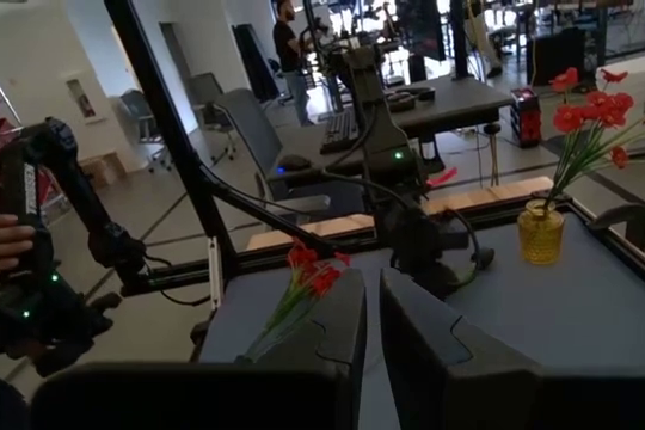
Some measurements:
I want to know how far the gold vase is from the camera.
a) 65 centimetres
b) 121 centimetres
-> a
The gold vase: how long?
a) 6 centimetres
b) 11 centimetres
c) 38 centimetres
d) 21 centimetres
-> b
